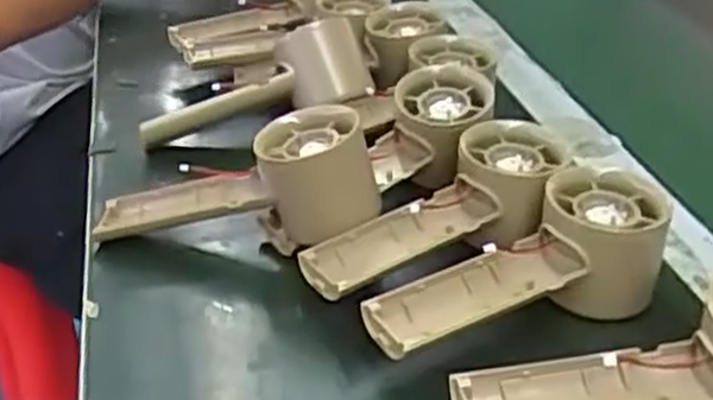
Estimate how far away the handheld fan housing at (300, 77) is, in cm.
56.0
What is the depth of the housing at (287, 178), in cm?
47.7
